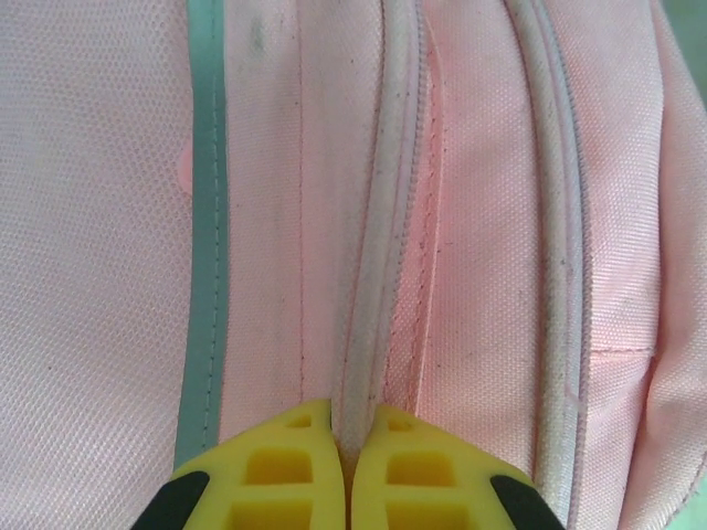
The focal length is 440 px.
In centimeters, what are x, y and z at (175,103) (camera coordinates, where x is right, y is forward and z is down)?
(-4.0, 10.1, -3.9)

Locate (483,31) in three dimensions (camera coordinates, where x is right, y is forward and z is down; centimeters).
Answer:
(2.9, 9.2, -5.1)

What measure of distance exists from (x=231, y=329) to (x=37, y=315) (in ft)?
0.16

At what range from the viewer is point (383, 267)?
0.07 meters

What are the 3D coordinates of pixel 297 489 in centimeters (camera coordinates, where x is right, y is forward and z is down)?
(-0.7, 6.0, 3.1)

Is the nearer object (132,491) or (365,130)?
(365,130)

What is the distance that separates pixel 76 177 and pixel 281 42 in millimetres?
58

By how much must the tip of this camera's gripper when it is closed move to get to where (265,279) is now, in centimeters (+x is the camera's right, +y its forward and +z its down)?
(-1.9, 0.4, -3.2)

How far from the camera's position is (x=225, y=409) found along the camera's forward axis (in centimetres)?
9.8

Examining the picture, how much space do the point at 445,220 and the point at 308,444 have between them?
5.1cm

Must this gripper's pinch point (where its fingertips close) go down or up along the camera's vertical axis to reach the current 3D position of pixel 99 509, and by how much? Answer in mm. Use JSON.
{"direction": "down", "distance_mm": 22}

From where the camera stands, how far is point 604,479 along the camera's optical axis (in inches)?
4.27

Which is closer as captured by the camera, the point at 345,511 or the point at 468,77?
the point at 345,511

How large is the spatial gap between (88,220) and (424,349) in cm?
8.3

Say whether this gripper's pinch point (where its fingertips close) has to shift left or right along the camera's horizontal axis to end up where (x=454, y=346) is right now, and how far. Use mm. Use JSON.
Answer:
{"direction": "right", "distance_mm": 21}

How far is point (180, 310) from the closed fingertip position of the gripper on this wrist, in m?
0.05

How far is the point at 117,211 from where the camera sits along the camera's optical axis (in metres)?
0.10

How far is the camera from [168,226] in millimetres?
101

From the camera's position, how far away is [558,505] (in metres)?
0.09

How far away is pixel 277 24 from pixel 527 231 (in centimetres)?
7.1

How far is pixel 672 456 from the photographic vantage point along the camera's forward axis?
106mm

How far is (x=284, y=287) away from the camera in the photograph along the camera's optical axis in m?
0.10

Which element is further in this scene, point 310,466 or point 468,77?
point 468,77

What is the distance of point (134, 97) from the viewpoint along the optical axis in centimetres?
9.9

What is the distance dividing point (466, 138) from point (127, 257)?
8.0cm
